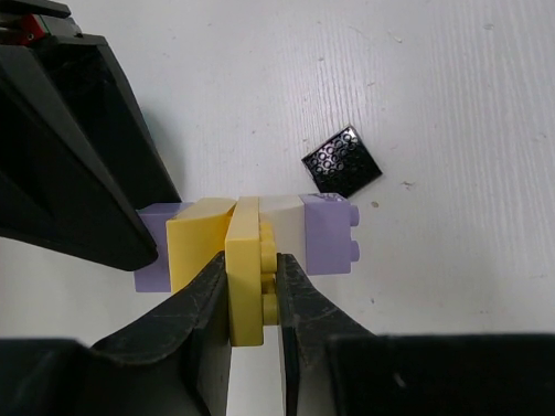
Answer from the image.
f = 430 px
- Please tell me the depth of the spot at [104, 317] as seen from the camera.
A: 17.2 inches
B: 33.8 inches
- A
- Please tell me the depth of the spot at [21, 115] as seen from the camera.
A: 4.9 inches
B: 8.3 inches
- A
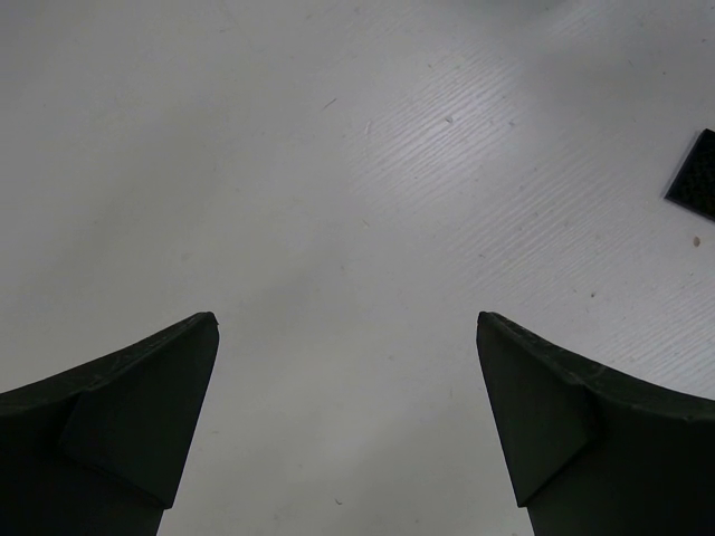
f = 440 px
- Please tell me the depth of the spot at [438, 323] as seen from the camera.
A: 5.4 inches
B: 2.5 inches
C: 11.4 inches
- C
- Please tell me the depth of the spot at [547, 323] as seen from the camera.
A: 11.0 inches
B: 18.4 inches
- A
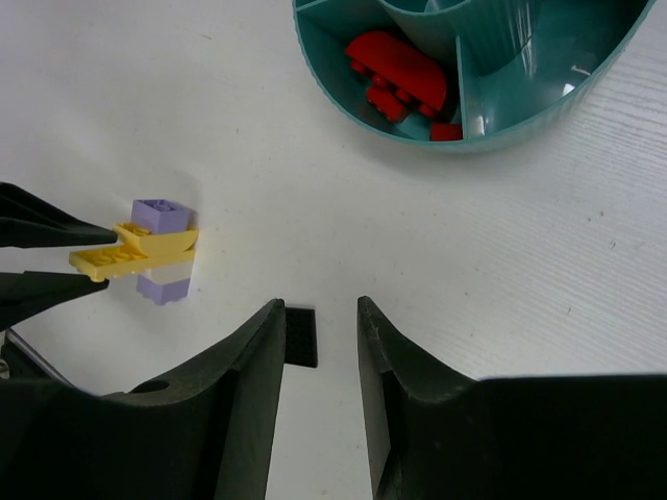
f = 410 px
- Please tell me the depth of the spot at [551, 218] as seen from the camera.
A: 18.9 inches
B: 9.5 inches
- B
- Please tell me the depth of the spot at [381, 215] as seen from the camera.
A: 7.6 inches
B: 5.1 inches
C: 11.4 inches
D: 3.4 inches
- C
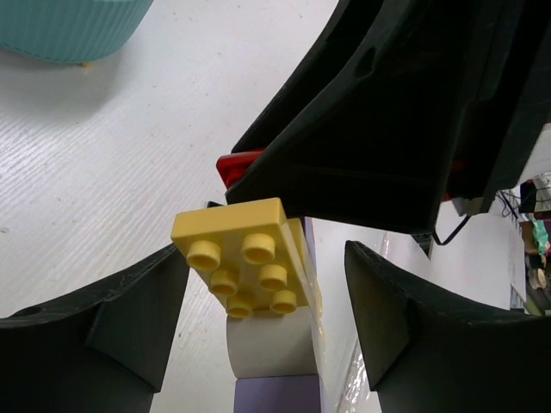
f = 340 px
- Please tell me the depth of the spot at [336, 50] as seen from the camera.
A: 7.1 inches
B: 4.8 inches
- B
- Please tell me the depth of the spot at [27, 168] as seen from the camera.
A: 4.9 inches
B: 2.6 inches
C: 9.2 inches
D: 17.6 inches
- C
